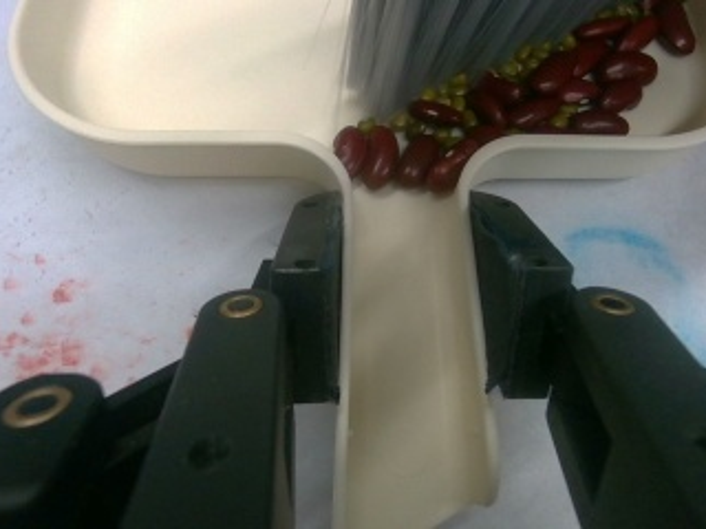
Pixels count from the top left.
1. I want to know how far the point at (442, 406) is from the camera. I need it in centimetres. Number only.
9.6
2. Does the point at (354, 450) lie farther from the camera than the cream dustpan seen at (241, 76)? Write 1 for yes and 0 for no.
0
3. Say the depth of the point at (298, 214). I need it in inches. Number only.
3.5
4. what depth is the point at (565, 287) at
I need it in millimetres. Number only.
70
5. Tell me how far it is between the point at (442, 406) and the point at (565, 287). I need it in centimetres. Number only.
3.9
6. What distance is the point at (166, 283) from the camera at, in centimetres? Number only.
11.6
